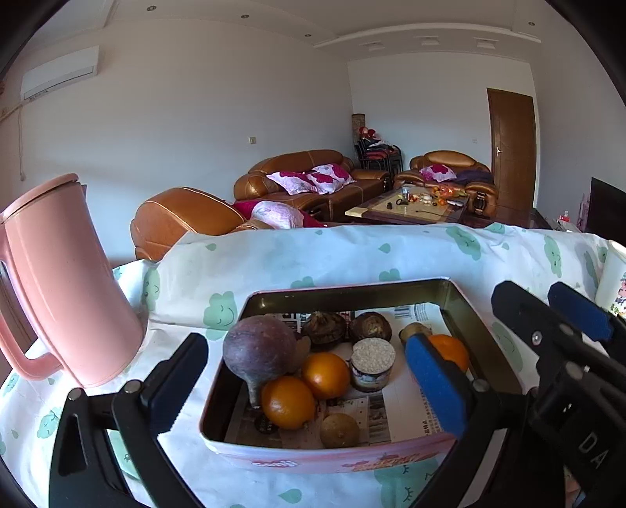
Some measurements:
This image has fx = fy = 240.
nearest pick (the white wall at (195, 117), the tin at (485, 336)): the tin
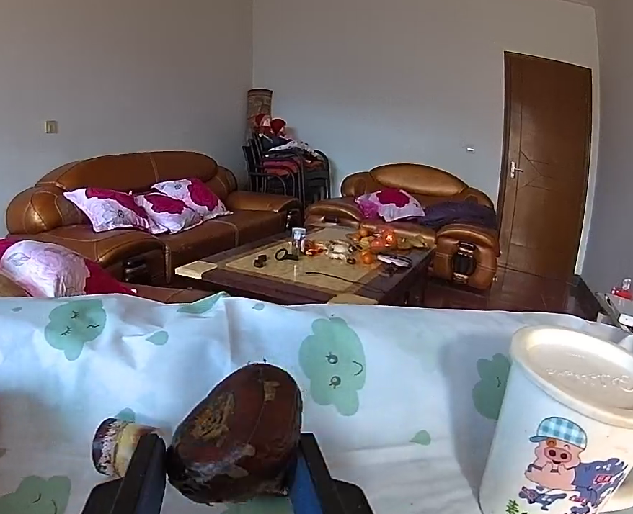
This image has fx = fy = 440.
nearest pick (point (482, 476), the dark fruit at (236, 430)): the dark fruit at (236, 430)
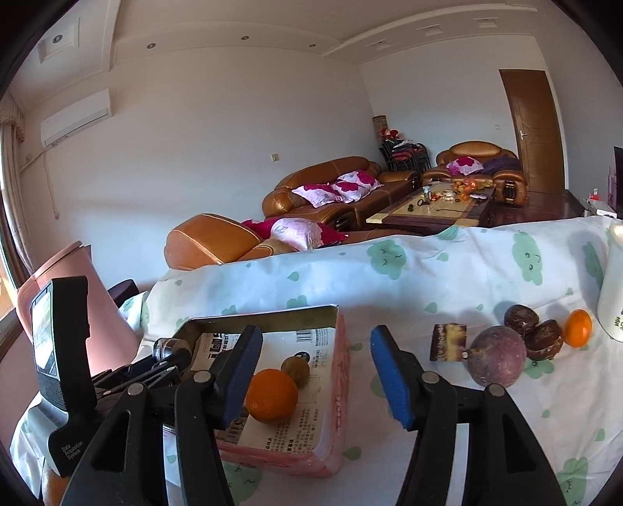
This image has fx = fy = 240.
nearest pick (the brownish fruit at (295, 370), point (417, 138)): the brownish fruit at (295, 370)
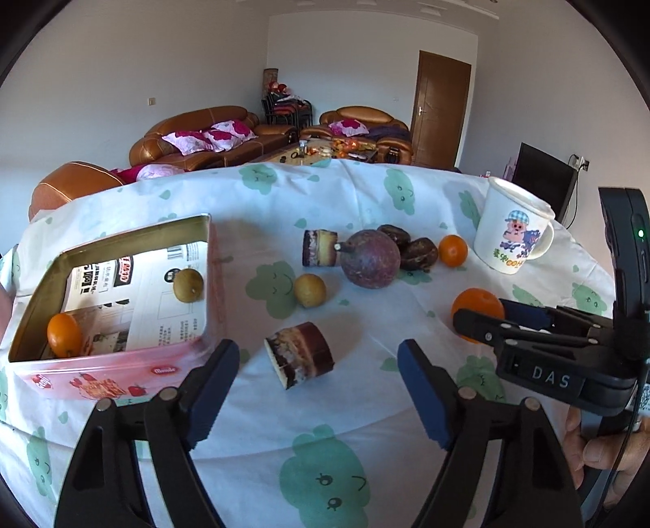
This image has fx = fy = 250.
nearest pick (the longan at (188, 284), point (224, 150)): the longan at (188, 284)
